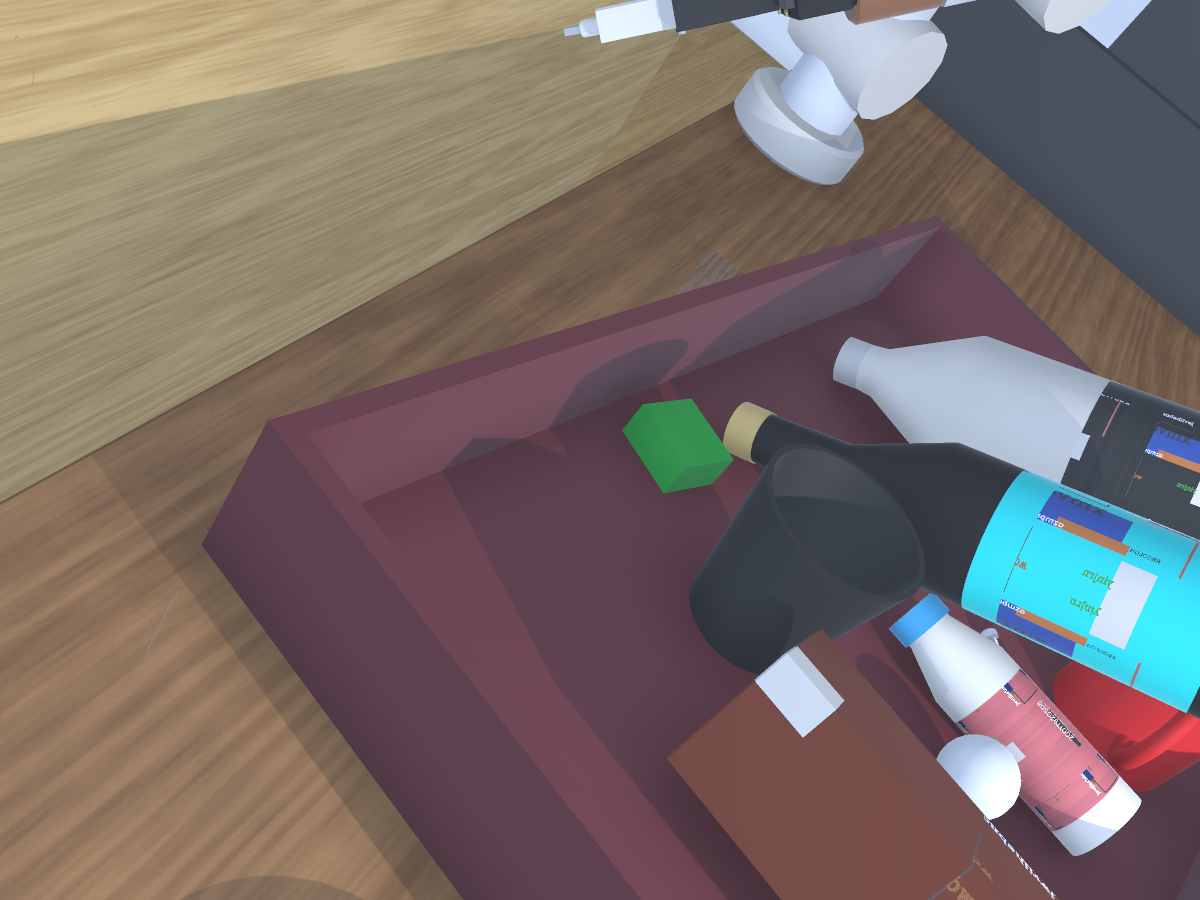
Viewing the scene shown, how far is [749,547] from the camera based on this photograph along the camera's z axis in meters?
0.56

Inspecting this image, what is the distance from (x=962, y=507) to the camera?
604 millimetres

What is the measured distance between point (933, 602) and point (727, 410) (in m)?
0.16

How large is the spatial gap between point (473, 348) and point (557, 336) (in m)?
0.10

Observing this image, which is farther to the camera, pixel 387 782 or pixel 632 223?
pixel 632 223

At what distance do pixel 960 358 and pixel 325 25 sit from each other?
16.55 inches

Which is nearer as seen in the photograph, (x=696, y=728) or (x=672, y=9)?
(x=696, y=728)

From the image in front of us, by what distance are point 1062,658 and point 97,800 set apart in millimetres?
552

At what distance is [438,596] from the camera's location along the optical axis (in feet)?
1.72

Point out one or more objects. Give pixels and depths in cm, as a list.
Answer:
- cup (782, 582): 54.7 cm
- block (677, 445): 64.5 cm

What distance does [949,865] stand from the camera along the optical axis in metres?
0.46

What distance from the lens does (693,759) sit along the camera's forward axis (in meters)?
0.49

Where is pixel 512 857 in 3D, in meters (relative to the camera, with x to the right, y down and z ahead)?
(-0.029, 0.137, 0.423)

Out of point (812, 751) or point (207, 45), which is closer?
point (812, 751)

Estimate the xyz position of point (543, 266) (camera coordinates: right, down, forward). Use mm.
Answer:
(-33, -107, 733)

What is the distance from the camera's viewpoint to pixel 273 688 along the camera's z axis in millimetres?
460

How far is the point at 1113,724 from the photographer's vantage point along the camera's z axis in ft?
2.22

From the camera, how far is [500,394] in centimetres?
54.8
